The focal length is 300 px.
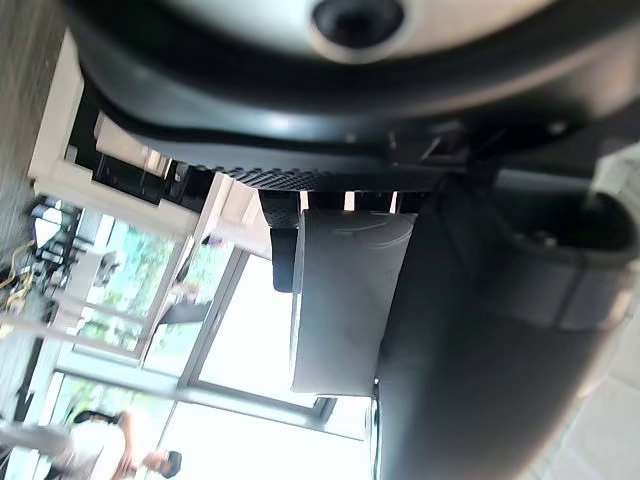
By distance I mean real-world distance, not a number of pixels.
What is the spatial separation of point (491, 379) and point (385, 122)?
4.4cm

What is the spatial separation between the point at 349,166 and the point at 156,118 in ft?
0.114

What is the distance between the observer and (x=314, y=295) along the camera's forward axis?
9.1cm

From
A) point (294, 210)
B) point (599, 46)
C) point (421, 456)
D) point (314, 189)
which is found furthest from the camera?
point (294, 210)

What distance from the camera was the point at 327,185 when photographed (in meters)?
0.080

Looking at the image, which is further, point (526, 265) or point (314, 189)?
point (314, 189)

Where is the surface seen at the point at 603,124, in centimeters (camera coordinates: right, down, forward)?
(4.0, -2.0, 4.5)

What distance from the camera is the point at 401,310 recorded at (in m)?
0.063

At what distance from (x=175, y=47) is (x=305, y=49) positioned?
0.72 inches

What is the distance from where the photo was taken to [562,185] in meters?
0.044

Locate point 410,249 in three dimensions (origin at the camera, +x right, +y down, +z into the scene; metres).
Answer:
(0.016, -0.001, 0.061)

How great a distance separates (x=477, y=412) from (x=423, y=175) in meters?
0.045

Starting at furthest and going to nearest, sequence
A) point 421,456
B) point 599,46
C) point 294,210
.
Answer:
point 294,210 > point 421,456 > point 599,46

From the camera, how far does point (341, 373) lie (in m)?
0.092

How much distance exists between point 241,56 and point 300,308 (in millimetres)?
66

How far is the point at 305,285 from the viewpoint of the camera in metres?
0.091

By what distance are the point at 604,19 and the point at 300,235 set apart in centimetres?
9.6

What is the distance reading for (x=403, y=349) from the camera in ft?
0.204

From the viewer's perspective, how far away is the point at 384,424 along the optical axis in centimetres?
7.0

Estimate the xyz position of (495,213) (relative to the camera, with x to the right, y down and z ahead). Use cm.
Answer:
(2.2, -0.6, 4.1)

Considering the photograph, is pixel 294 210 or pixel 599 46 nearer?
pixel 599 46

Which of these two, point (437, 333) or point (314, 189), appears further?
point (314, 189)

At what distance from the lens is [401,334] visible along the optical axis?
63mm
